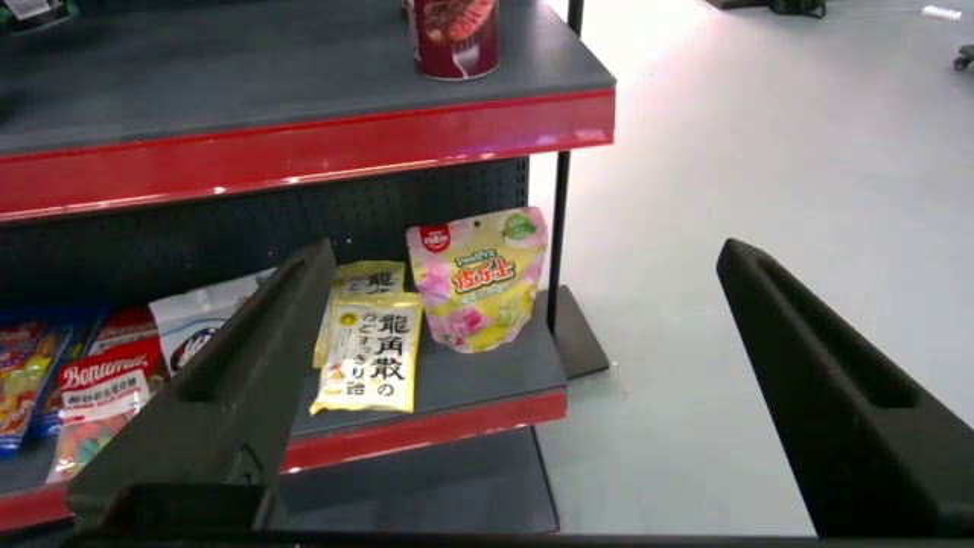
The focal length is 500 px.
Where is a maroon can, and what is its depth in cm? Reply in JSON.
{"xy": [454, 25], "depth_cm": 34.1}
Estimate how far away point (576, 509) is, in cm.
105.4
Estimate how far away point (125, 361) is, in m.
0.658
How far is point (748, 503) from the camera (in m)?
1.078
